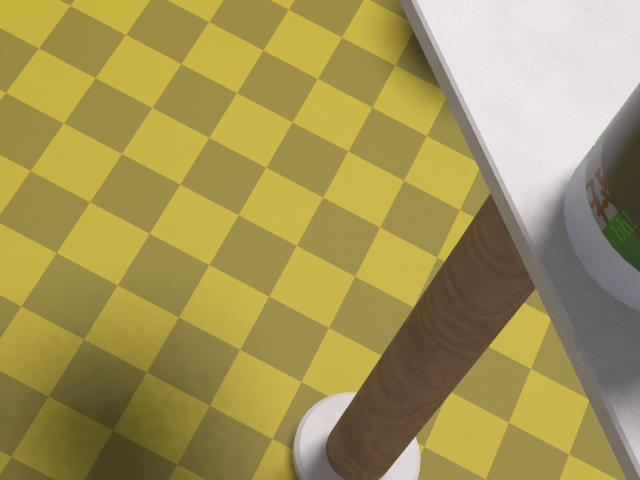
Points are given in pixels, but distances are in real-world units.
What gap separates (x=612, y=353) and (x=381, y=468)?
10.10 inches

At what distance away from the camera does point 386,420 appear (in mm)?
570

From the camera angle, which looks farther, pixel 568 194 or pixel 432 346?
pixel 432 346

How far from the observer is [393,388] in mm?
551

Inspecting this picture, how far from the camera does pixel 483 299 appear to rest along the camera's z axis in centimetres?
47.8

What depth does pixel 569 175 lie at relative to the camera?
39.5 cm

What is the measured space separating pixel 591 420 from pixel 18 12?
33.8cm

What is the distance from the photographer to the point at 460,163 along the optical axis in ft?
2.405

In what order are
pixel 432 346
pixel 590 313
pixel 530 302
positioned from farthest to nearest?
pixel 530 302 > pixel 432 346 > pixel 590 313

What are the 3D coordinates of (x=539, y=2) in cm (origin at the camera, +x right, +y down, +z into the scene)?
(6.4, -6.9, 42.3)

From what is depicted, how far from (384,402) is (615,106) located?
7.51 inches

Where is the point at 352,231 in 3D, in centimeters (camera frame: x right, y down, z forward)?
(1.6, -0.4, 69.8)

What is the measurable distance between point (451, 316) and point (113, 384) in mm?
195

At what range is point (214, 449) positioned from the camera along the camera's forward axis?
0.629 m

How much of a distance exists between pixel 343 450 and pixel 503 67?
0.249 meters

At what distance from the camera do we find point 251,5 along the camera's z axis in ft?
2.459

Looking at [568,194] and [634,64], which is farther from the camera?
[634,64]

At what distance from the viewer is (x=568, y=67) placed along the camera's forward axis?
0.413 meters

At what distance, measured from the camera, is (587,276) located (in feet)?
1.248

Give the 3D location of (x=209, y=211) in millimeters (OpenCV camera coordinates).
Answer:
(-52, -13, 685)

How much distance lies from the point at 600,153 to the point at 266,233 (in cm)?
33.2

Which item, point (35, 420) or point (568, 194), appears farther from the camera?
point (35, 420)

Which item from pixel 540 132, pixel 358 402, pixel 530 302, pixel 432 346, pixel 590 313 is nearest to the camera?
pixel 590 313
